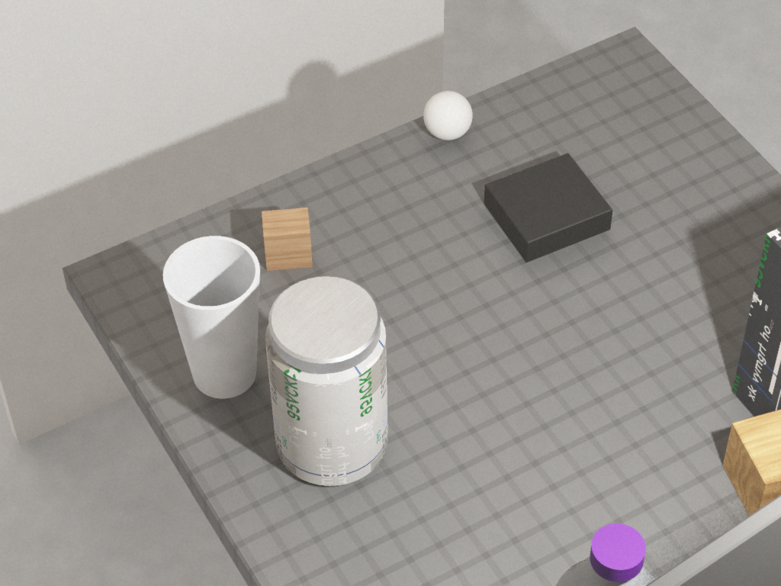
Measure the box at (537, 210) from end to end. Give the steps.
Real span ≈ 8.1 cm
Opposite edges: (499, 226), (595, 188)
Apparent span = √((595 - 499)² + (226 - 188)²) = 103 px
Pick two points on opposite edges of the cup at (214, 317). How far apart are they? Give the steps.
Real span ≈ 5.8 cm
Opposite edges: (175, 317), (258, 317)
Apparent span = 258 - 175 = 83 px
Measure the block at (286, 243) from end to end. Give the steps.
Real span ≈ 4.6 cm
Opposite edges: (284, 209), (289, 267)
Apparent span = √((289 - 284)² + (267 - 209)²) = 58 px
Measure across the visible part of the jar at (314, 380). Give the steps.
Real span ≈ 7.8 cm
Opposite edges: (270, 382), (386, 379)
Apparent span = √((386 - 270)² + (382 - 379)²) = 116 px
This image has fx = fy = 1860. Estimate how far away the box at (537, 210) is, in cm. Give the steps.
Depth = focal length · real span / apparent span = 1860 · 8.1 / 103 = 146.3 cm
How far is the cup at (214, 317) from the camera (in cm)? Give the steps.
Depth = focal length · real span / apparent span = 1860 · 5.8 / 83 = 130.0 cm
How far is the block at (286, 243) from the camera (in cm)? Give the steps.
Depth = focal length · real span / apparent span = 1860 · 4.6 / 58 = 147.5 cm
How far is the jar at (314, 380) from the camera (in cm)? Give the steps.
Depth = focal length · real span / apparent span = 1860 · 7.8 / 116 = 125.1 cm
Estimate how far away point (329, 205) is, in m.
1.477
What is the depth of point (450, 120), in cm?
149.3
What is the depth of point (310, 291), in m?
1.233
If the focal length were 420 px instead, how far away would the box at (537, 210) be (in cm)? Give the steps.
Depth = focal length · real span / apparent span = 420 · 8.1 / 103 = 33.0 cm
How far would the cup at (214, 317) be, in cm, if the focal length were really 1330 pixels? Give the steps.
Depth = focal length · real span / apparent span = 1330 · 5.8 / 83 = 92.9 cm
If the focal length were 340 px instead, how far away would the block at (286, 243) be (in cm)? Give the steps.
Depth = focal length · real span / apparent span = 340 · 4.6 / 58 = 27.0 cm
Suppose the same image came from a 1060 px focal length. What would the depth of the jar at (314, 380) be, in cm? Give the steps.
Depth = focal length · real span / apparent span = 1060 · 7.8 / 116 = 71.3 cm
